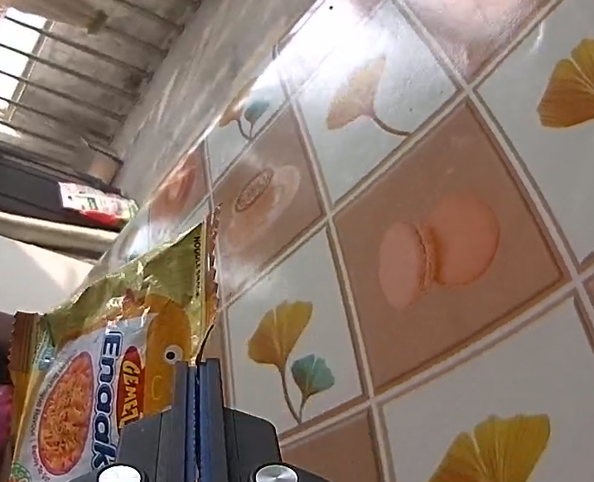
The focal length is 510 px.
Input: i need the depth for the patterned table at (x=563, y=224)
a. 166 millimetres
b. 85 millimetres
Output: a
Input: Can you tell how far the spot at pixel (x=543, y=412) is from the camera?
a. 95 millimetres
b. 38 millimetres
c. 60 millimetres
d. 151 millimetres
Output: d
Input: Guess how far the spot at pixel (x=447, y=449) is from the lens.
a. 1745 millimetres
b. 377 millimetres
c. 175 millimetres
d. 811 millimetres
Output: c
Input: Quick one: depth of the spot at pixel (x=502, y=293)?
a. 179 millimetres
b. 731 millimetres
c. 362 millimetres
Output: a
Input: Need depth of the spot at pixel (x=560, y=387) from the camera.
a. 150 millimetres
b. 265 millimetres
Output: a
